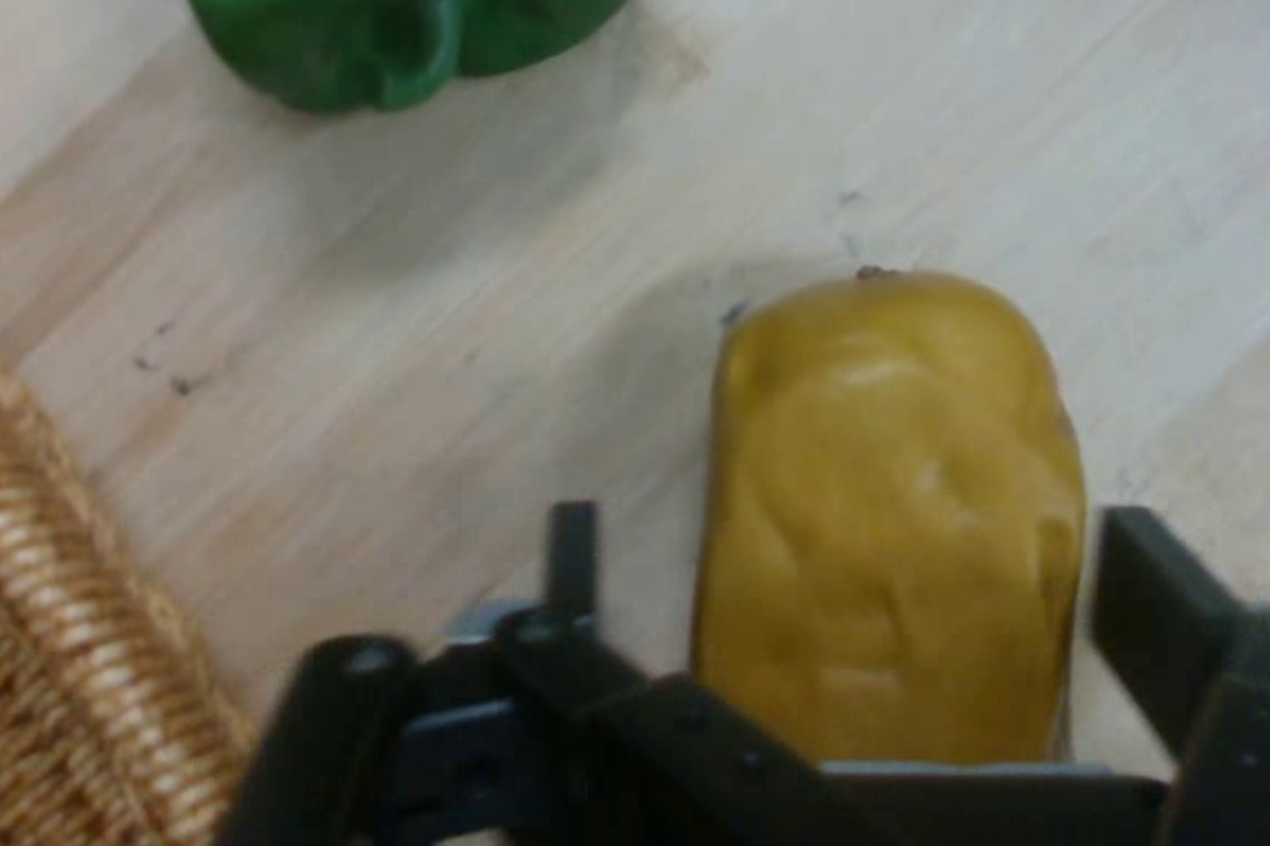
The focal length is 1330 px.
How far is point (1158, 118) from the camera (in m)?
0.223
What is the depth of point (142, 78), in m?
0.240
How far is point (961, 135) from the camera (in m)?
0.226
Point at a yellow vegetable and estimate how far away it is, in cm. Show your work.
Location: (893, 542)
Opposite edges: (710, 502), (1082, 535)
Size in pixels = sqrt((1082 - 710)^2 + (535 - 502)^2) = 373 px
True size ≈ 4.9 cm
Distance from the camera = focal length * true size / size in pixels = 1330 * 4.9 / 373 = 17.5 cm
